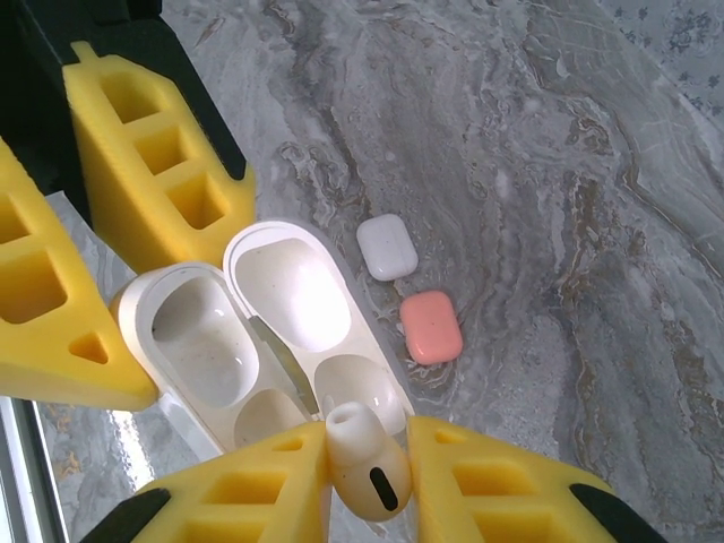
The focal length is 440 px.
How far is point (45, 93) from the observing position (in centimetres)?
9.3

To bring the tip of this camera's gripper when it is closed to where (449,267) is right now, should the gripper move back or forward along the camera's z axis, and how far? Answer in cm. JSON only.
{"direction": "forward", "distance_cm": 30.7}

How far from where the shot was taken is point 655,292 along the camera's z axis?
0.399 m

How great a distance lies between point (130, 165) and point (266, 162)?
362 mm

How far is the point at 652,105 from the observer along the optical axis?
48.4 centimetres

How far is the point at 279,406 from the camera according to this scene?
9.4cm

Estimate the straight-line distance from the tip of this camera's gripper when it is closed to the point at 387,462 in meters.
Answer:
0.012

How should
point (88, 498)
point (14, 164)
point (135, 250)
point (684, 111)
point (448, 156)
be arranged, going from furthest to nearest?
1. point (684, 111)
2. point (448, 156)
3. point (88, 498)
4. point (135, 250)
5. point (14, 164)

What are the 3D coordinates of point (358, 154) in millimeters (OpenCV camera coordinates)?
(-5, -118, 443)

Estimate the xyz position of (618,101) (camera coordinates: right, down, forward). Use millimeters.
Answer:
(282, -189, 484)

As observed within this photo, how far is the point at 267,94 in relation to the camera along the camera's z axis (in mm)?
468

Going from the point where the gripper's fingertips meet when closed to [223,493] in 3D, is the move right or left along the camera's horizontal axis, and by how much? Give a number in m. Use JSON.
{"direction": "left", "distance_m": 0.023}

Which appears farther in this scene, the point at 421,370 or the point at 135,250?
the point at 421,370

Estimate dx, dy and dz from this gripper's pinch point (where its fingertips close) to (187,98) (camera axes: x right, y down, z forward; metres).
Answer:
(-0.040, -0.074, 0.004)

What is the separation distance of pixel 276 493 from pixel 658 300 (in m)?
0.430

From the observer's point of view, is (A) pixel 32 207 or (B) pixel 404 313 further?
(B) pixel 404 313

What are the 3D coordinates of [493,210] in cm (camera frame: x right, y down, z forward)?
(12.5, -5.9, 42.5)

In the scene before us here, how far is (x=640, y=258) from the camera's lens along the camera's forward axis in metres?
0.412

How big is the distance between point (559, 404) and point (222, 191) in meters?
0.347

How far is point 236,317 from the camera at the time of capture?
0.289 feet

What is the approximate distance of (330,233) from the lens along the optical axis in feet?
1.342

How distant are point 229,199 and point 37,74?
4.5cm

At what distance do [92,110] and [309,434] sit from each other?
76mm

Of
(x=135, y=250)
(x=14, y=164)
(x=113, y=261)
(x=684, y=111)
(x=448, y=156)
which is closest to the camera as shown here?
(x=14, y=164)

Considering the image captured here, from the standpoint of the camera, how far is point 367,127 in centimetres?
45.6

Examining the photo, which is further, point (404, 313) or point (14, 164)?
point (404, 313)

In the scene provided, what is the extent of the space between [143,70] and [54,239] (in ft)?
0.133
